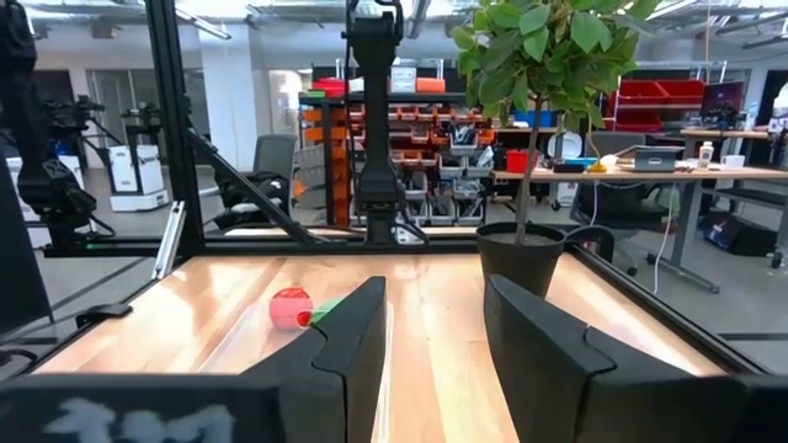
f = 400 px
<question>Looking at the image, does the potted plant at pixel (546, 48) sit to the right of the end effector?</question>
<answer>yes</answer>
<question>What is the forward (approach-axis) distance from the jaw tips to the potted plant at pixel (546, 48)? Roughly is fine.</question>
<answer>34 centimetres</answer>
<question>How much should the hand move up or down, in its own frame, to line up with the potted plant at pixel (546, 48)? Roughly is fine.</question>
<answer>up 8 centimetres</answer>
